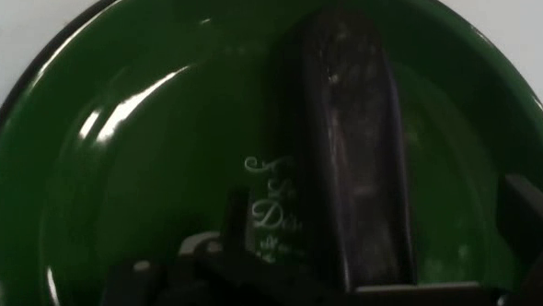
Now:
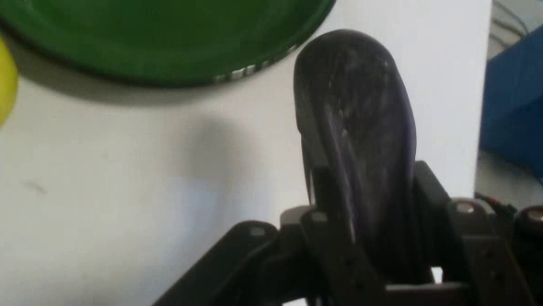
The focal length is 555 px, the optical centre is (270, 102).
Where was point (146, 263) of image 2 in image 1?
out of view
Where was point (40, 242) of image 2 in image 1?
out of view
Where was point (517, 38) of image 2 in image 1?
out of view
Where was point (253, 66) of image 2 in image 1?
out of view
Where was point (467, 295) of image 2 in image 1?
on the gripper
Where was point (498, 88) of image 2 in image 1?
out of view
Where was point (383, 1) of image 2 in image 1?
out of view
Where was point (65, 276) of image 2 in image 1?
out of view
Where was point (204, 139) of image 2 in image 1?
out of view
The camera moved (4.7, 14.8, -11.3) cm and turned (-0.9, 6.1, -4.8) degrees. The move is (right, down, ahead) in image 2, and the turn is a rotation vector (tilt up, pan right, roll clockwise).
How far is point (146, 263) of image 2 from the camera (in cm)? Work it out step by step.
Match in image 1: out of view, so can't triangulate
Estimated depth ≈ 27.2 cm
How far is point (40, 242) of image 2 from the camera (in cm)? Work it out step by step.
Match in image 1: out of view, so can't triangulate
Estimated depth ≈ 26.2 cm
